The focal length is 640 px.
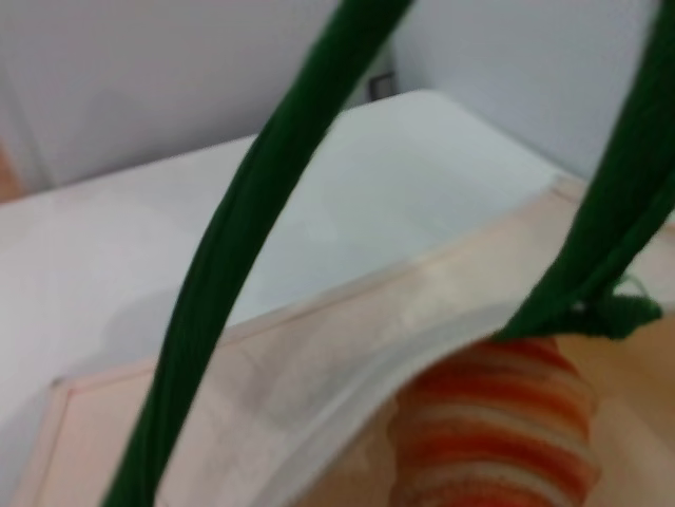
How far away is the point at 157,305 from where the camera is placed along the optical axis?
0.471m

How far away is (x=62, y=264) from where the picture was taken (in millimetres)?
532

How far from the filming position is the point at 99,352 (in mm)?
437

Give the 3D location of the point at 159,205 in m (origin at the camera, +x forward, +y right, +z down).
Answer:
(0.593, -0.171, -0.046)

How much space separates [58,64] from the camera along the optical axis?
1.960 feet

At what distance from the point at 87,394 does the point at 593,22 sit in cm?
44.1

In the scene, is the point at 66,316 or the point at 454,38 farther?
the point at 454,38

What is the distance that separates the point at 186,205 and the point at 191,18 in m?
0.194

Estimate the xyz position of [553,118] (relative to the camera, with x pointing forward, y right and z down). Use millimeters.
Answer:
(565, 183, -120)

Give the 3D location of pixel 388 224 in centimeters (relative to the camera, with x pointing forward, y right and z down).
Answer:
(53.2, 3.7, -2.6)

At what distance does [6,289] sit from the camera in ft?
1.679

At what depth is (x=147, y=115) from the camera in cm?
66.1

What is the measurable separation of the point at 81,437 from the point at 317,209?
272 millimetres

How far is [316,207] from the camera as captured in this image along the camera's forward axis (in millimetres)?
570

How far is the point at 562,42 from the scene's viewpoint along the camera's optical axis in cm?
52.0

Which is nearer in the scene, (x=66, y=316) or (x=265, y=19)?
(x=66, y=316)

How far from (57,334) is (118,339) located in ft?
0.163

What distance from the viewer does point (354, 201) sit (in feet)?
1.869

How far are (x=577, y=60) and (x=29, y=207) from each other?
51.5 centimetres

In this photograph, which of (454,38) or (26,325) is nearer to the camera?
(26,325)

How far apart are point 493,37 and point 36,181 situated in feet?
1.522
